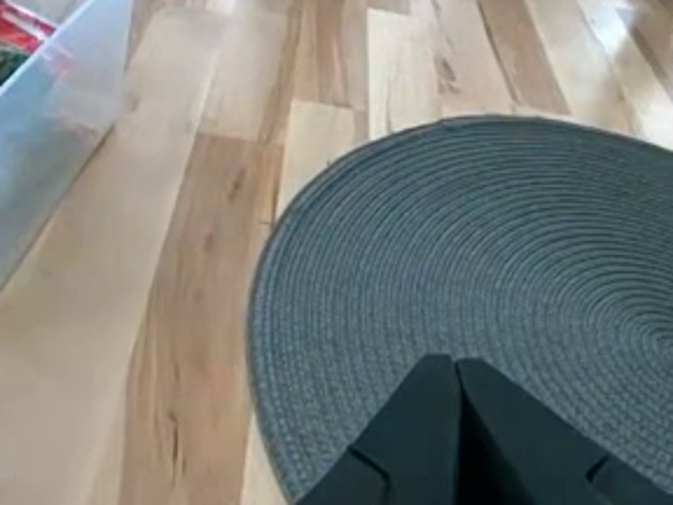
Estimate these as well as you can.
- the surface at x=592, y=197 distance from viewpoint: 405 mm
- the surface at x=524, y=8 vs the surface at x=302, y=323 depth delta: 303 mm
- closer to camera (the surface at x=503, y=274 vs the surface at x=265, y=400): the surface at x=265, y=400
